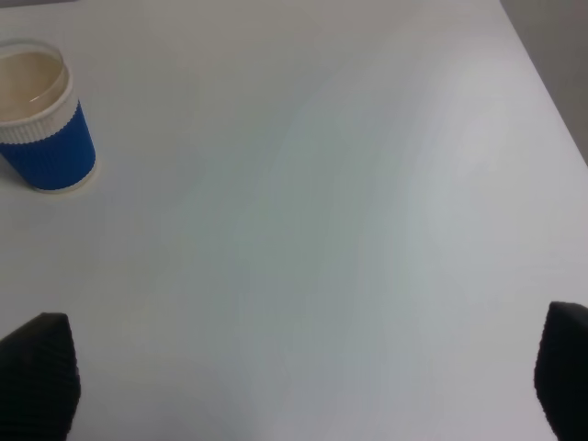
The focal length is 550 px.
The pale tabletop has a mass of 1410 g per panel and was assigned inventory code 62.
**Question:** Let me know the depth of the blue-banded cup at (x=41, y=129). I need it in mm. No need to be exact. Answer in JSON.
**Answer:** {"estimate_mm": 380}

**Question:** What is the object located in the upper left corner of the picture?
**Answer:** It is a cup with a ribbed, cream-coloured rim and a blue lower part.

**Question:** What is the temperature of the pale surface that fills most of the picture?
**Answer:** The photo cannot show this.

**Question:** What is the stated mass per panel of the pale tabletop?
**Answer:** The stated mass of the pale tabletop is 1410 g per panel.

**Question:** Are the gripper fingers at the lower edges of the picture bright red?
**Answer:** No, they are black.

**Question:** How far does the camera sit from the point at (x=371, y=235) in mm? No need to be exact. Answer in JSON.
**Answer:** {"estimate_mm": 413}

